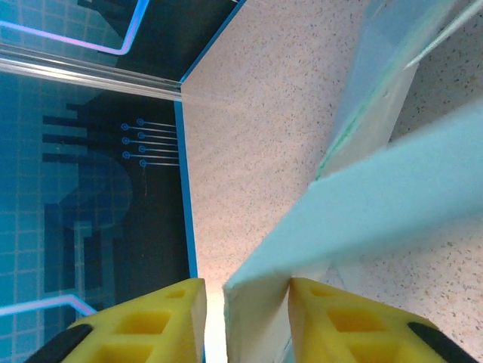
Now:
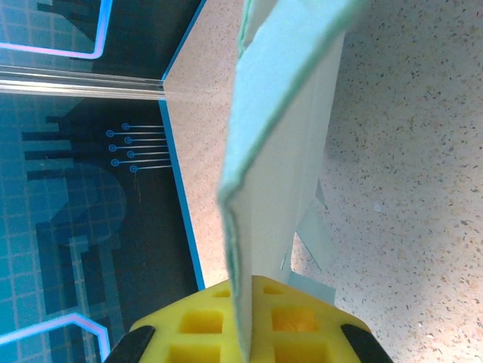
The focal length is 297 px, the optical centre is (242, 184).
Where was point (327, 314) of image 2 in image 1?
on the gripper
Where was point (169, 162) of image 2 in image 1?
[177, 161]
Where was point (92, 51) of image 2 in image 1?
[119, 48]
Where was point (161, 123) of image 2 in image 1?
[174, 123]
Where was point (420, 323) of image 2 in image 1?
hidden
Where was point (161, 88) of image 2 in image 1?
[179, 90]
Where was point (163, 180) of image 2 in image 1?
[169, 177]
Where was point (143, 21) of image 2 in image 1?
[172, 26]
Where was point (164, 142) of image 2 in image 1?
[175, 141]
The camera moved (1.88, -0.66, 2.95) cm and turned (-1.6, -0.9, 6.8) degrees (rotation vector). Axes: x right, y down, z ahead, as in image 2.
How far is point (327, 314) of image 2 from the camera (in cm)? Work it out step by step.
Same point in image 1: it moves with the camera, so can't triangulate
Depth: about 6.7 cm
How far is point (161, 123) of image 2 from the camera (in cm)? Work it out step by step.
Same point in image 1: (174, 123)
Lens distortion: small
Without the rotation = (174, 123) rotated by (1.6, 0.9, -6.8) degrees = (171, 123)
Parallax in x = 171 - 161 = 10 px
Pixels from centre = 171 - 242 = -71 px
Depth = (focal length * move right - pixels from centre * move ahead) / parallax = (297 * 1.88 - (-71) * 2.95) / 10 = (558.36 - (-209.45)) / 10 = 767.81 / 10 = 76.8 cm
